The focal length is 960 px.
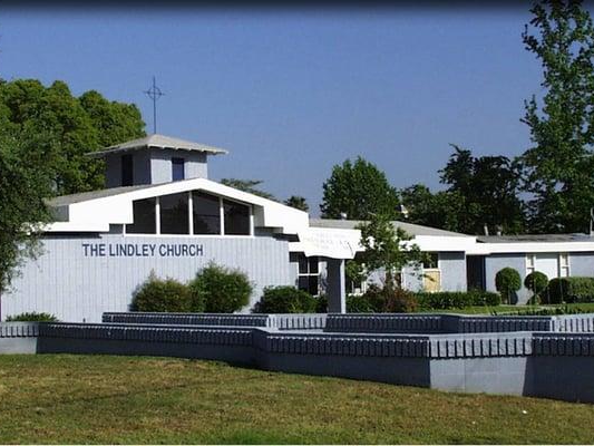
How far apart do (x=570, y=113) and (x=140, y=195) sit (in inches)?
1408

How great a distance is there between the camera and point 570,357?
1085cm

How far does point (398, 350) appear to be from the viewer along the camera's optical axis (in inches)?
441

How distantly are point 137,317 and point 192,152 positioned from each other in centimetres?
1365

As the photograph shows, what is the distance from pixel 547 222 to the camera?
208 ft

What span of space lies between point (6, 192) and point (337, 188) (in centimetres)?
4825

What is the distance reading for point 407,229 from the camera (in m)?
39.9

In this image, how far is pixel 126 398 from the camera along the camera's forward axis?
10.3 m

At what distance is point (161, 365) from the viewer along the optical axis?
13.2 metres

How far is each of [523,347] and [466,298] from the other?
25.4 meters

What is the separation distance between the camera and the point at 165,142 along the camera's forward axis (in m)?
31.5

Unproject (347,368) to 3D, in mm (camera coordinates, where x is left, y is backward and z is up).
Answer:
(-608, -11685, -1763)

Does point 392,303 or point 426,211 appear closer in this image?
point 392,303

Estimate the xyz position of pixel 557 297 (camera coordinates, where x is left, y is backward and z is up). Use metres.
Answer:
(-10.88, -40.18, -3.09)

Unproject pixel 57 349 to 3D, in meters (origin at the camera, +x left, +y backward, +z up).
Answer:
(4.14, -16.66, -2.18)

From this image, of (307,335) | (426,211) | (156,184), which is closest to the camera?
(307,335)

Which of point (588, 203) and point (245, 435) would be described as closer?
point (245, 435)

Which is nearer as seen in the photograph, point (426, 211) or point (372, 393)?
point (372, 393)

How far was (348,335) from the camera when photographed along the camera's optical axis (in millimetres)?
11990

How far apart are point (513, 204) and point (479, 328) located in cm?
5236

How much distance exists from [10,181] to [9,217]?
0.65 meters

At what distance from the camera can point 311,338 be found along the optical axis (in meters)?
12.1

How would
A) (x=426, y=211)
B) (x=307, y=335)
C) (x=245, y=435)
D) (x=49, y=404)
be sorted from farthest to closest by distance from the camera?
1. (x=426, y=211)
2. (x=307, y=335)
3. (x=49, y=404)
4. (x=245, y=435)
